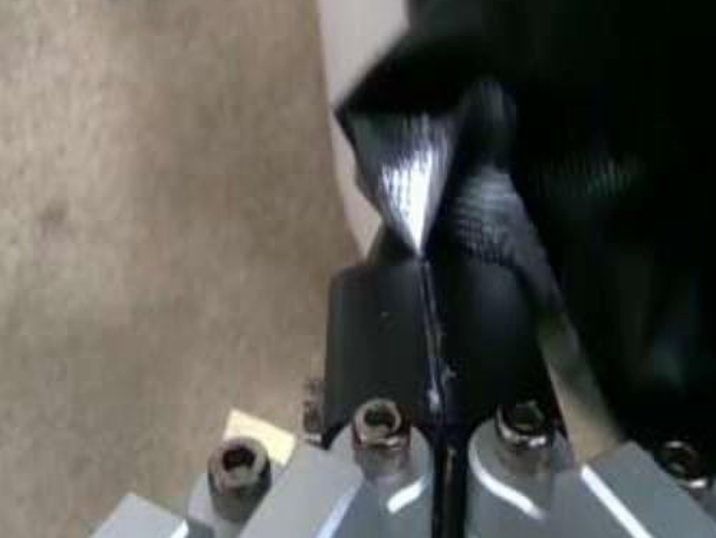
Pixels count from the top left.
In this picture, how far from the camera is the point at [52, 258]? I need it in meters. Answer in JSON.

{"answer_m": 0.383}

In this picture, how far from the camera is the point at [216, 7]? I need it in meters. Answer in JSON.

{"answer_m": 0.420}

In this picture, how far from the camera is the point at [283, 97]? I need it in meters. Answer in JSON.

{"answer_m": 0.411}

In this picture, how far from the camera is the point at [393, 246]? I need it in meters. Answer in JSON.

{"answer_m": 0.138}

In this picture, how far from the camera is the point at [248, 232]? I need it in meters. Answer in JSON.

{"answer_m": 0.392}

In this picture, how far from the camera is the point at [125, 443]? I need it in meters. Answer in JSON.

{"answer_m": 0.362}

